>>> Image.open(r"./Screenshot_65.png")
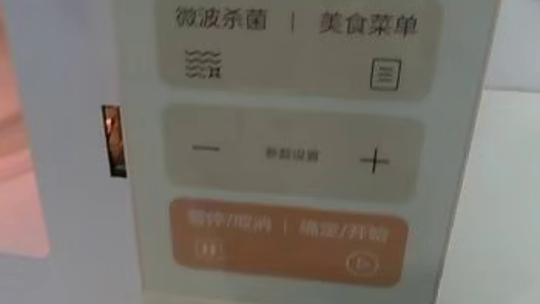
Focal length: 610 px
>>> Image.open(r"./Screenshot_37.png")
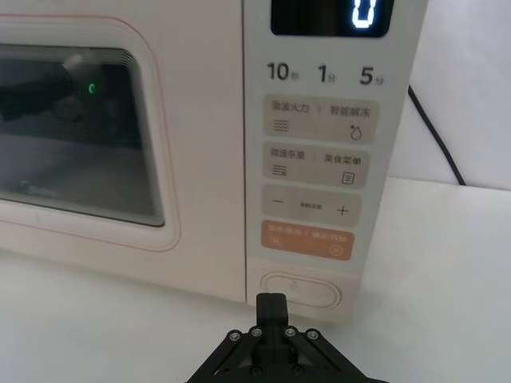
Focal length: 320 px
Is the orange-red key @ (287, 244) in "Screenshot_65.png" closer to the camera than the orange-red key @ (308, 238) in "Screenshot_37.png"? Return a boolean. True
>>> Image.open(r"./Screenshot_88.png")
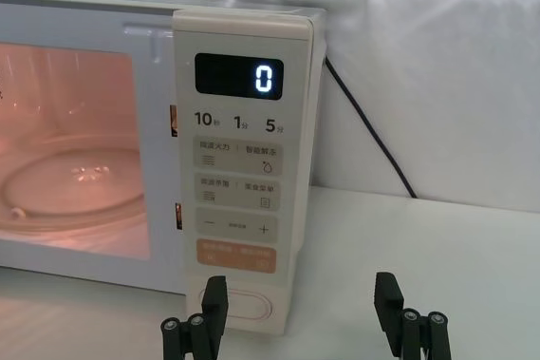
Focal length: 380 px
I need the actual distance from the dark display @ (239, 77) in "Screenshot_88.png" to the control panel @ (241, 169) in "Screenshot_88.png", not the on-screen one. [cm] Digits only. 6.1
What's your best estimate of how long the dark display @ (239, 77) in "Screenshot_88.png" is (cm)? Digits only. 5.4
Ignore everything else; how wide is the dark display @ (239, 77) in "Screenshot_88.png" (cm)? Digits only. 2.4
